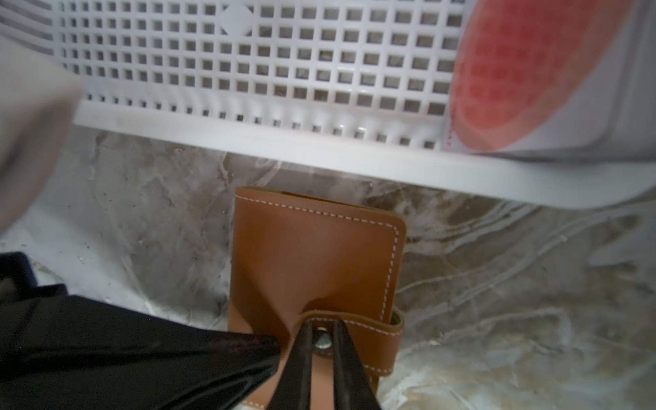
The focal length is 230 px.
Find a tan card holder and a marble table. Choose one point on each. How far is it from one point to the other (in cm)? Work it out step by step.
Tan card holder: pixel (312, 255), depth ≈ 9.5 cm
Marble table: pixel (142, 219), depth ≈ 13.5 cm
Gap across the image ≈ 10.2 cm
Depth gap = 13.5 − 9.5 = 4.0 cm
Straight-line distance = √(gap across the image² + depth gap²) = √(10.2² + 4.0²) = 11.0 cm
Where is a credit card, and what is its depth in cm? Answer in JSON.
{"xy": [525, 78], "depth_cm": 5.3}
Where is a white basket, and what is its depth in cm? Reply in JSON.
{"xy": [248, 64], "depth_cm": 10.6}
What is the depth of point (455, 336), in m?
0.103
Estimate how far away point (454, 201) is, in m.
0.096
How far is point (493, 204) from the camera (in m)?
0.093
